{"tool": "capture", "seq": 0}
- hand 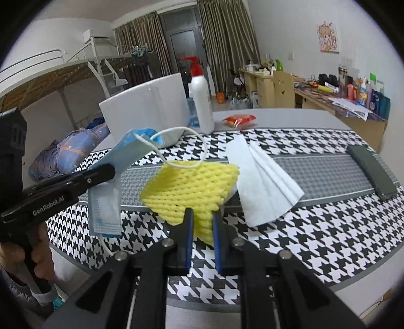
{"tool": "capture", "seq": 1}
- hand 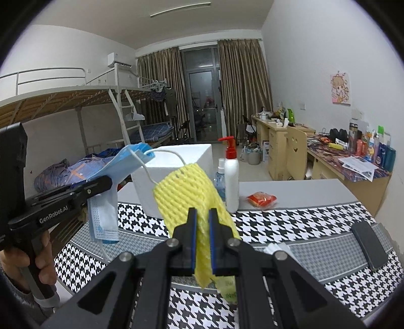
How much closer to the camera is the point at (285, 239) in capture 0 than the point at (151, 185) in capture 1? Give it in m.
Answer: 0.211 m
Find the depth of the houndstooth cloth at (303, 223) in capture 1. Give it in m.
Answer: 0.320 m
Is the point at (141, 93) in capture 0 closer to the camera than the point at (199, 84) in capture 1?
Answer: yes
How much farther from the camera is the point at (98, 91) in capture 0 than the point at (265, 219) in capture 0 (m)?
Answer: 2.207 m
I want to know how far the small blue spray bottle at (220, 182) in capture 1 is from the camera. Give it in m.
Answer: 0.447 m
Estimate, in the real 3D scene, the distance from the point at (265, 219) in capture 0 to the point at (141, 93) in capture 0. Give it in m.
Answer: 0.314 m
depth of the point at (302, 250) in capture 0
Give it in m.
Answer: 0.132 m
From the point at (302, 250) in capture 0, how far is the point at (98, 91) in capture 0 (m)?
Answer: 3.638 m
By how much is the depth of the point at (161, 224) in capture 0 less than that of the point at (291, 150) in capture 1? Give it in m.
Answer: 0.947 m
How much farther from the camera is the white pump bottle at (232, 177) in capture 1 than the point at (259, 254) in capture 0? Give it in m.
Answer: 0.296 m
